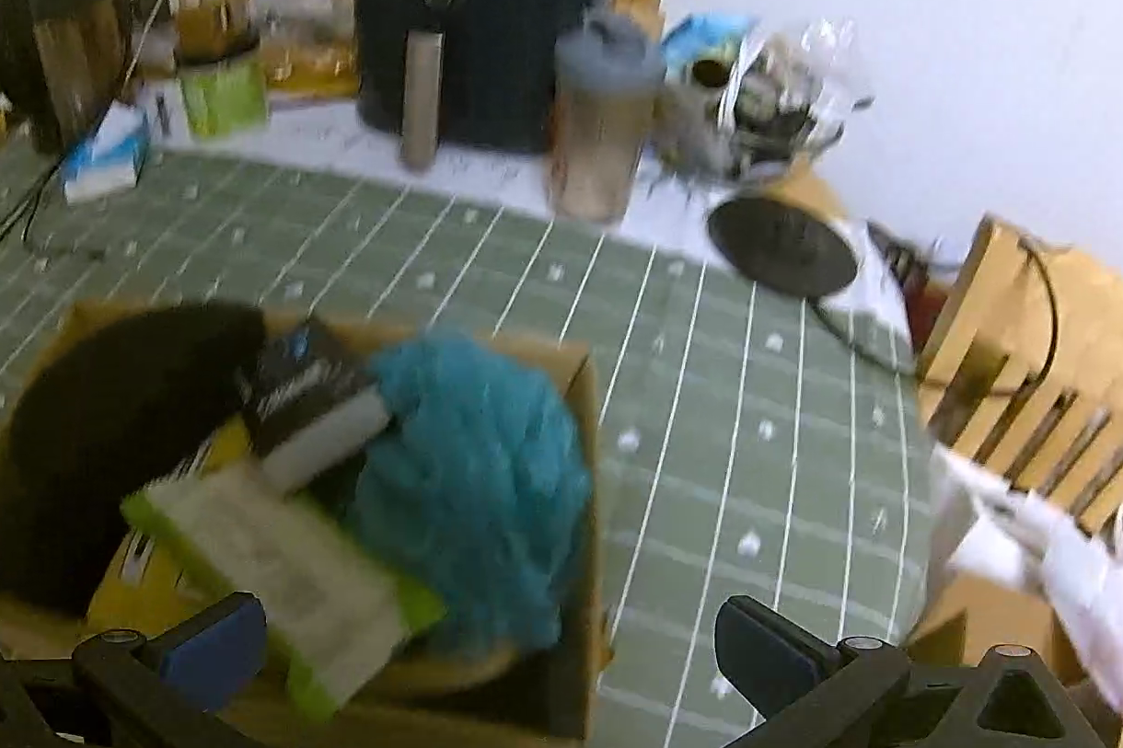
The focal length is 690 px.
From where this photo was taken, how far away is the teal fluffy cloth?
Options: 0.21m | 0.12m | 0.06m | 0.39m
0.21m
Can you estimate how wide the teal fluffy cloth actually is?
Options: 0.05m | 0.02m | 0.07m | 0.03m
0.07m
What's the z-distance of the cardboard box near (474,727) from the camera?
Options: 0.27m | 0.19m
0.19m
